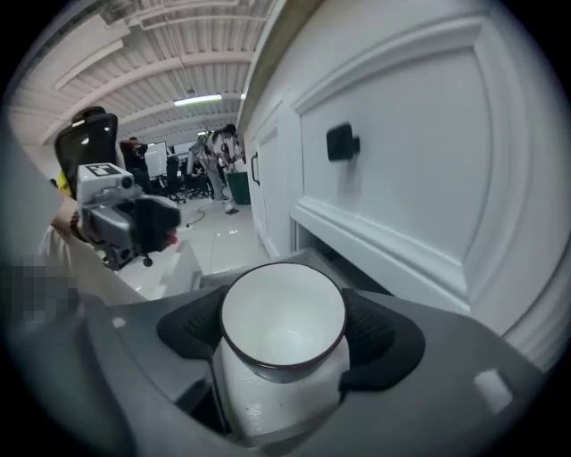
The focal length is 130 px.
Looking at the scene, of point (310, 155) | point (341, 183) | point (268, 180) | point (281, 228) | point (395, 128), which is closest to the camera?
point (395, 128)

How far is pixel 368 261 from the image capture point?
106mm

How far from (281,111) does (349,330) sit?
31.0 centimetres

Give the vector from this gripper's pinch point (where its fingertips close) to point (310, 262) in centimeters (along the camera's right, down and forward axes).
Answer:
(6.1, 2.7, 17.5)

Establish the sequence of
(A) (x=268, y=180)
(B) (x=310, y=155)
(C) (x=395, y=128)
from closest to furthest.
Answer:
(C) (x=395, y=128) → (B) (x=310, y=155) → (A) (x=268, y=180)

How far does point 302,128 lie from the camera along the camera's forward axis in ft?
0.534

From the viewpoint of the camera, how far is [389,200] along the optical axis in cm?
8.7

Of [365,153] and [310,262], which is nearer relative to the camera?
[365,153]

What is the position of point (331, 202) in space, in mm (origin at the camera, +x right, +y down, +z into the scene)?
(54, -28, 153)

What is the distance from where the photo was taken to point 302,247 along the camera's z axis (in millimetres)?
300

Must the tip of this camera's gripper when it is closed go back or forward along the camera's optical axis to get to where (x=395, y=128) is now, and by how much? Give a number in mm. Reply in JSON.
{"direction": "back", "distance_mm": 42}

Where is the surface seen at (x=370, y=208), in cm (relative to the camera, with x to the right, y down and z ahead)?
(7.3, -1.5, 10.5)

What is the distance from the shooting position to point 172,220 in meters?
0.138

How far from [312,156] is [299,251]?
19.0cm

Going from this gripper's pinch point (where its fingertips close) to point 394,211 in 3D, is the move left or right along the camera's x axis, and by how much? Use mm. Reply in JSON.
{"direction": "right", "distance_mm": 88}

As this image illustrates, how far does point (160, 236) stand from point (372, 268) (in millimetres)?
254

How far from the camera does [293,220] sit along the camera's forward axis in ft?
0.908

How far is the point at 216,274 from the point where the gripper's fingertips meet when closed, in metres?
0.185

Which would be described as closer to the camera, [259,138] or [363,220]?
[363,220]

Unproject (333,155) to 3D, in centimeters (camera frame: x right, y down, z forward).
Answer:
(4.2, -6.2, 10.8)

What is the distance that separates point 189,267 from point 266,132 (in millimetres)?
360

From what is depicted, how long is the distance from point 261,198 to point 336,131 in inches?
18.04

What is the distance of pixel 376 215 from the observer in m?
0.100

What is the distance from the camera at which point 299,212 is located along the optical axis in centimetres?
22.4

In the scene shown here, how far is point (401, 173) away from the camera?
0.073m

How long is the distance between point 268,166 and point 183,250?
0.979 feet

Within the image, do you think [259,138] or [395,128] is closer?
[395,128]
